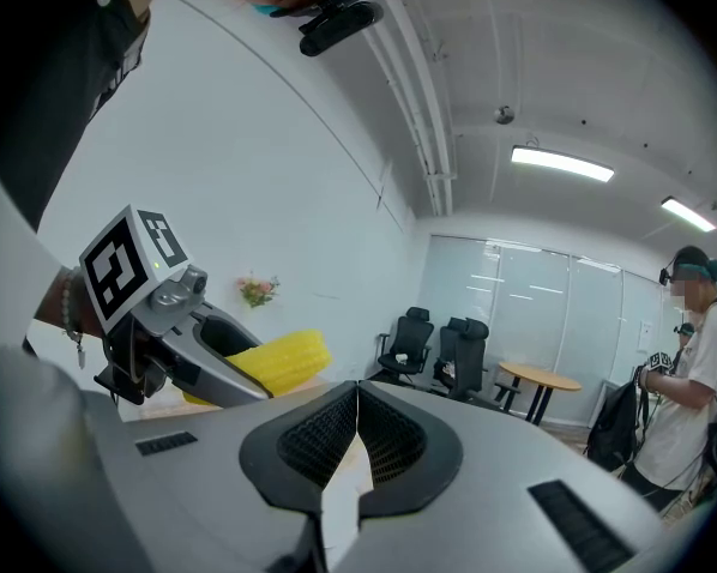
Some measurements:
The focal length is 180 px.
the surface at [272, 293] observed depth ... 31.1 inches
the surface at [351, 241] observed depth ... 56.6 inches
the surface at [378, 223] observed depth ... 68.3 inches
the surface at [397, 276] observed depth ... 93.1 inches
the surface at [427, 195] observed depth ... 105.5 inches
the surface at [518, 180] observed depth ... 78.4 inches
